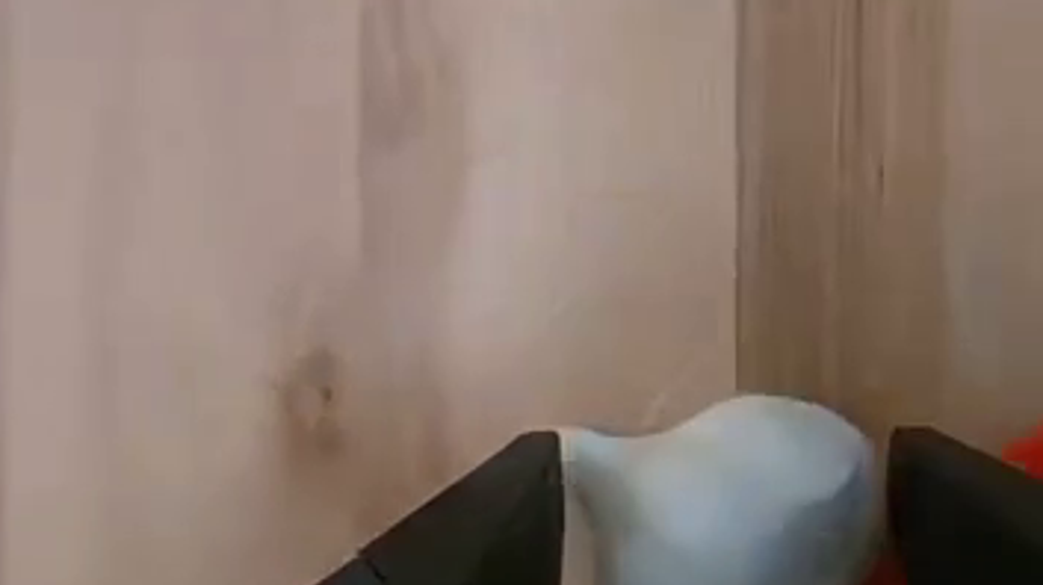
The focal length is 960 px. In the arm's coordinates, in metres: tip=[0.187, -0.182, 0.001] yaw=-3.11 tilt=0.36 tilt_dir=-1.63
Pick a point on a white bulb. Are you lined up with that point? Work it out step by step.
White bulb: at (719, 559)
Spot straight below the gripper: (719, 483)
Offset right in the image: about 0.000 m
Offset up in the image: about -0.008 m
Image right, in the arm's axes = (cos(yaw), sin(yaw)) = (cos(-3.11), sin(-3.11)) = (-1.000, -0.032)
Image up, in the arm's axes = (-sin(yaw), cos(yaw)) = (0.032, -1.000)
Move = offset right * image right + offset up * image up = 0.000 * (-1.000, -0.032) + (-0.008) * (0.032, -1.000) = (0.000, 0.008) m
Goal = tip + move = (0.187, -0.182) + (0.000, 0.008) = (0.187, -0.174) m
Length of the move = sqrt(0.000^2 + 0.008^2) = 0.008 m
Lined up (within 0.02 m)? 0.008 < 0.02, so yes
